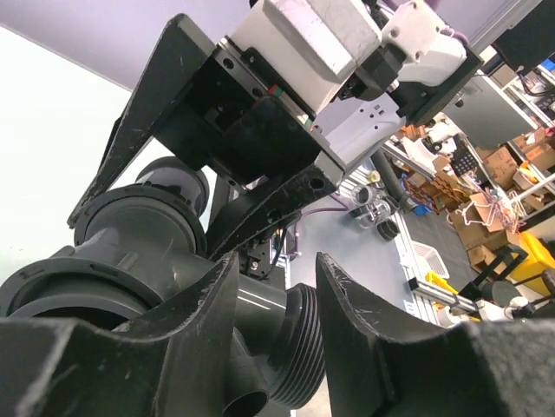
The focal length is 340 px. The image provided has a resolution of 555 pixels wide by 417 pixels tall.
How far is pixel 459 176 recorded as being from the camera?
3773 millimetres

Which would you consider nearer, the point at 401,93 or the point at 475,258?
the point at 401,93

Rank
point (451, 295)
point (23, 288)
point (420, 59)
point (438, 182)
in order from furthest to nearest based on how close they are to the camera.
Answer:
1. point (438, 182)
2. point (451, 295)
3. point (420, 59)
4. point (23, 288)

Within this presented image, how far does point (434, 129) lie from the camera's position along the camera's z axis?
1.403 meters

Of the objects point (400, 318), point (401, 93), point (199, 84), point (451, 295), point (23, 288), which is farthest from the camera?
point (451, 295)

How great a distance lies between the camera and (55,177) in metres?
0.482

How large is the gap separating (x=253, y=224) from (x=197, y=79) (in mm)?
89

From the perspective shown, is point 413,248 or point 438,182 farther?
point 438,182

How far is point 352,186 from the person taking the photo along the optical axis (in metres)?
1.003

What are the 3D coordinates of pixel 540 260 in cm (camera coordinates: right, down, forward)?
(249.1, 46.8, 321.2)

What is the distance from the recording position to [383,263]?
2.805 ft

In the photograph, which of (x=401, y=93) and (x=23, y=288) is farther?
(x=401, y=93)

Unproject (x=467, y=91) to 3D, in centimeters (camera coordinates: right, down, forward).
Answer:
(53.9, -34.3, 96.6)

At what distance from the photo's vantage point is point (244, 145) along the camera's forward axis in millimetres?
201

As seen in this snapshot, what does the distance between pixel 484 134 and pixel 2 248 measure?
116.4 centimetres

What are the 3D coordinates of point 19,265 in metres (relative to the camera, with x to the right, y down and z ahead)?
(-0.305, 0.063, 0.391)

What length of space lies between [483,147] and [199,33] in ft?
3.659

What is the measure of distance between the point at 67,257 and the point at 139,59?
2.319 ft

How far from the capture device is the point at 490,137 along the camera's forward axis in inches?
39.90

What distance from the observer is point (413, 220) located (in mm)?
3105

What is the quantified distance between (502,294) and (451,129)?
2.328 feet

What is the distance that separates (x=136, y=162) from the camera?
58.3cm

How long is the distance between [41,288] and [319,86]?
0.149 meters
